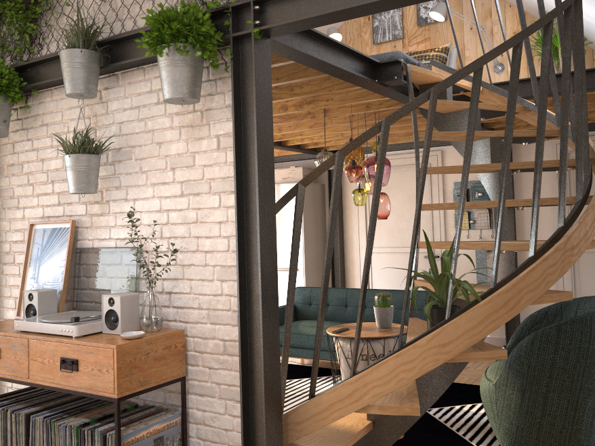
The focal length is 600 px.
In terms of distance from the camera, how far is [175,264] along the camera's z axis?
311cm

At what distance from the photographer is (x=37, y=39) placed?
147 inches

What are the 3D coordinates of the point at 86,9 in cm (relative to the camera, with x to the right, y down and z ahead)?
(-123, -124, 347)

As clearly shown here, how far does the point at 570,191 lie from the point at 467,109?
303 centimetres

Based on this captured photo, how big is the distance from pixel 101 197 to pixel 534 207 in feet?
7.55

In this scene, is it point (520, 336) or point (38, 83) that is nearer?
point (38, 83)

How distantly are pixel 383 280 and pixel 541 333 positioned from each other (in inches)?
165

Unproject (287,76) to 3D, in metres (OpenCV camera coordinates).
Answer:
(-0.06, -0.93, 3.79)

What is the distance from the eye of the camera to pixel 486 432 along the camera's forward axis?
413cm

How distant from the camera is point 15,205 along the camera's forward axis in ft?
12.7

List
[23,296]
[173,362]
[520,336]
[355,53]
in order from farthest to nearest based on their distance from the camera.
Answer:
1. [520,336]
2. [355,53]
3. [23,296]
4. [173,362]

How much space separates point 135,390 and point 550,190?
207 inches

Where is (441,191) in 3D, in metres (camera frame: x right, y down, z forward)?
(1.73, -0.38, 7.17)

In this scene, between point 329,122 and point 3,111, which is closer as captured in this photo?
point 3,111

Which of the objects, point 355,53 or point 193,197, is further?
point 355,53

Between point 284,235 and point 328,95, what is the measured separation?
3356 millimetres

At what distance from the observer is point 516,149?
264 inches

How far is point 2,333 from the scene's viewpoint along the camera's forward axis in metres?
3.15

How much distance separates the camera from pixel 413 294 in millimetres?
2714

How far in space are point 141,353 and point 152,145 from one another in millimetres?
1089

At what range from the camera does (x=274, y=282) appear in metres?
2.78

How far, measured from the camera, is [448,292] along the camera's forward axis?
8.85 feet

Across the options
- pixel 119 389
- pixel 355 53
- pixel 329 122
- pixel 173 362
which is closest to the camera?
pixel 119 389
